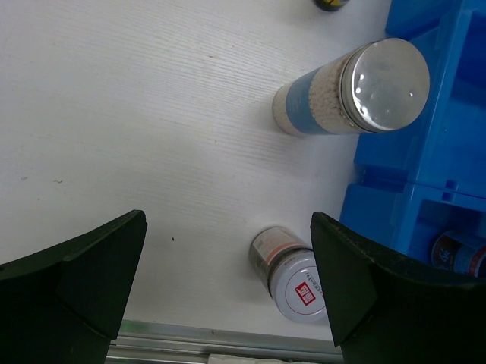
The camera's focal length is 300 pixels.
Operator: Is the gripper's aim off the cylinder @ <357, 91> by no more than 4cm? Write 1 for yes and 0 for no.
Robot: 0
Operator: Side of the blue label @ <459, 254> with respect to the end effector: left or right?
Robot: right
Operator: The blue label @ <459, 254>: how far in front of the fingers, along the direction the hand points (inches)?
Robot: 3.0in
